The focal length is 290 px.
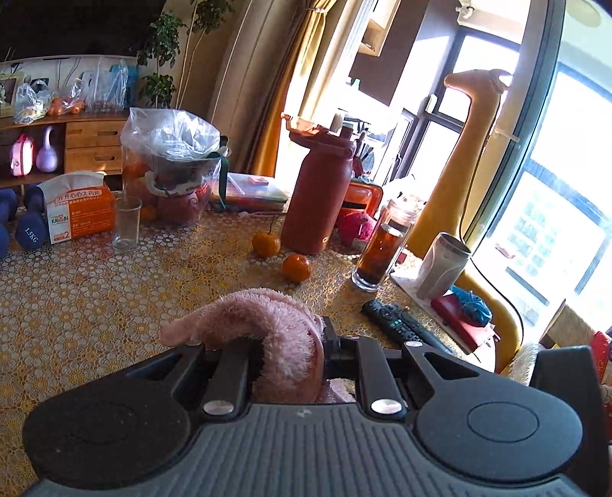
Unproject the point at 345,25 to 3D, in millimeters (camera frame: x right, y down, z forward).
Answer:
(261, -1401, 1312)

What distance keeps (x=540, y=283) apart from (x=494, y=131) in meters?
1.919

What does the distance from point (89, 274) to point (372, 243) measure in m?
0.476

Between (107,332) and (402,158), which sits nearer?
(107,332)

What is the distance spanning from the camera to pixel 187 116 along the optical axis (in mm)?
443

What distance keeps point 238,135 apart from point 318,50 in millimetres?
728

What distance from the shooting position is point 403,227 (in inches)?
18.43

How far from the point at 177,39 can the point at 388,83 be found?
1.664 m

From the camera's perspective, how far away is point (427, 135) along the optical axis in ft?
8.494

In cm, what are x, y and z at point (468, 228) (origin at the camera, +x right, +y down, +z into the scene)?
(72.8, -11.7, 110.3)

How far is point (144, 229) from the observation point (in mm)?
469

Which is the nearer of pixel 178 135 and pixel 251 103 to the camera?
pixel 178 135

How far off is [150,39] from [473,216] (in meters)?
1.845

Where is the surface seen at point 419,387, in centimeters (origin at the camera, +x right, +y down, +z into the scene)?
(3.3, 3.7, 7.0)

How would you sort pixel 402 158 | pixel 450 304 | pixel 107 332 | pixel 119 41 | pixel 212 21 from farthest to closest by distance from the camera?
pixel 402 158 > pixel 212 21 > pixel 119 41 > pixel 450 304 > pixel 107 332

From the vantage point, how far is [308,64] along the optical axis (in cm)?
138.8

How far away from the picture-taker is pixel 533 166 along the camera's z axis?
71.64 inches

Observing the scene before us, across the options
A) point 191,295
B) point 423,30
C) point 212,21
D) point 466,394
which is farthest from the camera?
point 423,30

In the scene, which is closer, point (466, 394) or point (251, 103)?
point (466, 394)

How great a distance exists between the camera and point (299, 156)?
5.654ft

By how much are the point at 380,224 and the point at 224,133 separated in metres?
1.473

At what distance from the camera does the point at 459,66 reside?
81.71 inches

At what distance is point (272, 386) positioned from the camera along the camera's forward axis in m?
0.084
